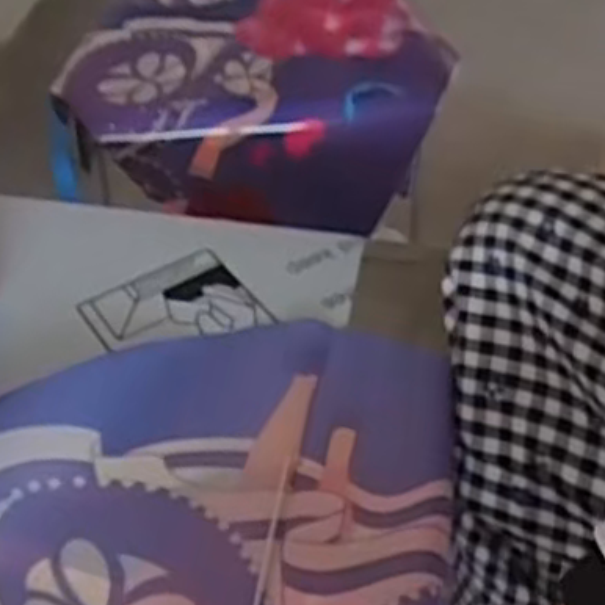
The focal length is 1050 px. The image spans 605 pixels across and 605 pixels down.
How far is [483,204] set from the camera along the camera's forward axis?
1.897 feet

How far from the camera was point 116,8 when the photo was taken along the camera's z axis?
1031 mm

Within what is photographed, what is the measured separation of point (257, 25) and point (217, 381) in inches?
19.89

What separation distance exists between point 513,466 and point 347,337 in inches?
4.62

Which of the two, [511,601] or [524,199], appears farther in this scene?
[511,601]

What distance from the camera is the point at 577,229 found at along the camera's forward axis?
53.3 cm

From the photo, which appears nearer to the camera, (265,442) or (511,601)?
(265,442)

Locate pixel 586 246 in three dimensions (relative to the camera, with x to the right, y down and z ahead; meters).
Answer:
(0.141, -0.028, 0.524)

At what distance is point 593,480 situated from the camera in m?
0.52

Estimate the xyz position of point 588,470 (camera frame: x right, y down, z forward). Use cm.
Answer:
(13.8, 8.1, 51.7)

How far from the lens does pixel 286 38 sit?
0.99 m

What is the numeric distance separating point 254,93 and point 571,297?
448mm

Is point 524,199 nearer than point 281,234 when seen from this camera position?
Yes

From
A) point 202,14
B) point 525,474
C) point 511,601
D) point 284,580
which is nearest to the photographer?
point 284,580

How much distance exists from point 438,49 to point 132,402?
1.766 feet

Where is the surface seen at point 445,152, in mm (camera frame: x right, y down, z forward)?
(215, -225, 1570)

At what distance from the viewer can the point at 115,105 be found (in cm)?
87.8

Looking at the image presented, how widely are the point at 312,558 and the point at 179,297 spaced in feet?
0.65

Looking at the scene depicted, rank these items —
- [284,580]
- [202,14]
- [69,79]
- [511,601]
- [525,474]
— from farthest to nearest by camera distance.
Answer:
1. [202,14]
2. [69,79]
3. [511,601]
4. [525,474]
5. [284,580]

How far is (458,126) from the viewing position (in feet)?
5.07

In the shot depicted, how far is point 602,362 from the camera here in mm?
496

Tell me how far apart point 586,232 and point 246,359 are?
0.20 metres

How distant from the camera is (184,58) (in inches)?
36.89
